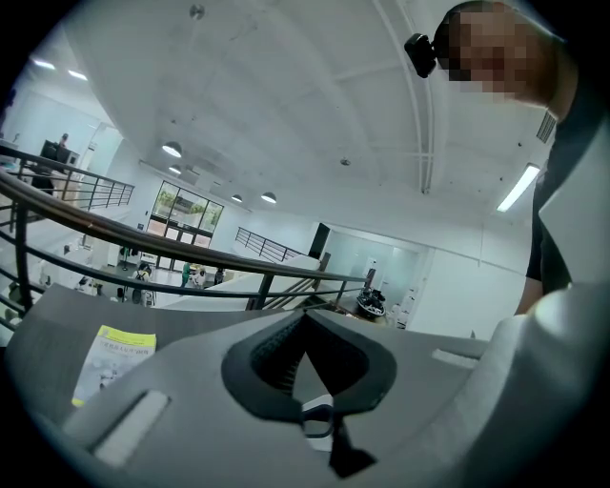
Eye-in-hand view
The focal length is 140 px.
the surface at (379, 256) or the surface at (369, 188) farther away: the surface at (379, 256)
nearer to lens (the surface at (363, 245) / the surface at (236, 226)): the surface at (363, 245)
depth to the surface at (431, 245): 2.7 metres
